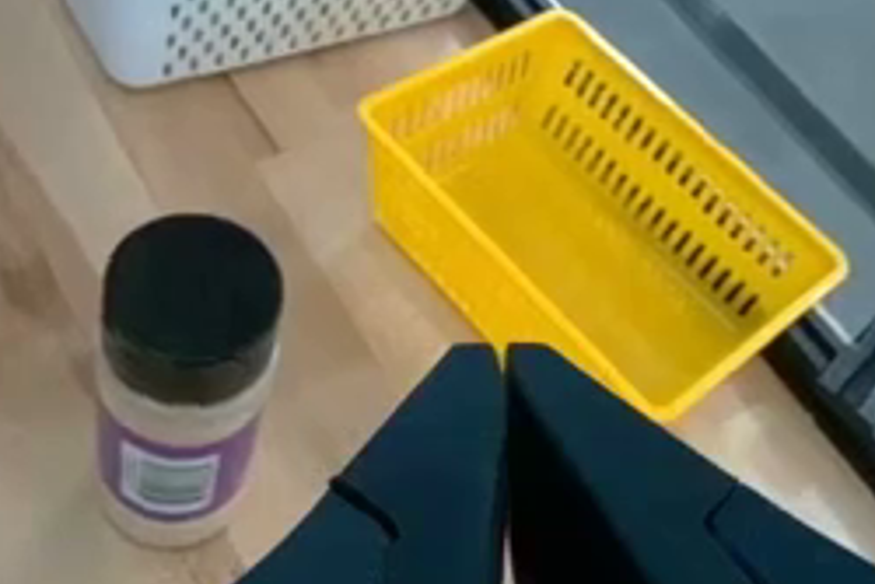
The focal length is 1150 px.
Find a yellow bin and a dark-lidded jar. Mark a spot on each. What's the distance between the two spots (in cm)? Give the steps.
Yellow bin: pixel (607, 239), depth ≈ 45.7 cm
Dark-lidded jar: pixel (194, 281), depth ≈ 28.1 cm
Difference in the image plane ≈ 13.1 cm
Depth difference = 45.7 − 28.1 = 17.6 cm
Straight-line distance = √(difference in the image plane² + depth difference²) = √(13.1² + 17.6²) = 21.9 cm
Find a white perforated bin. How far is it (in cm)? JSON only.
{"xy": [218, 1], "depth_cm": 42.5}
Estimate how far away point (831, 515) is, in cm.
40.0
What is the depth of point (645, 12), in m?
1.92
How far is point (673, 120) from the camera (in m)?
0.43
